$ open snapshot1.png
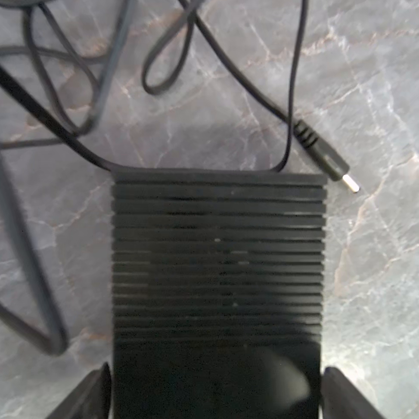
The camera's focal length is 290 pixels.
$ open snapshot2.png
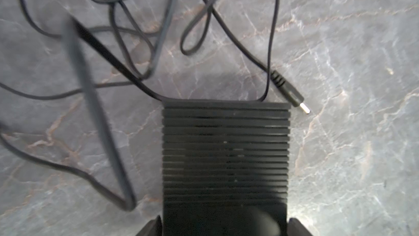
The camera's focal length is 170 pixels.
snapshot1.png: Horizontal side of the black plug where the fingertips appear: left
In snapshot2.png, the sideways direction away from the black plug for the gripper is left.
